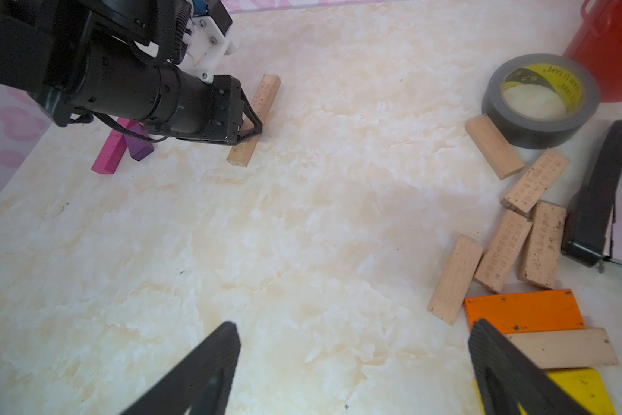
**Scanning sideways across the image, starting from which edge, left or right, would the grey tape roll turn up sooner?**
right

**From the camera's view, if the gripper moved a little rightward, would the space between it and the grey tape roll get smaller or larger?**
smaller

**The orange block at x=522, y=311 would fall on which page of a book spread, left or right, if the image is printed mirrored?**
left

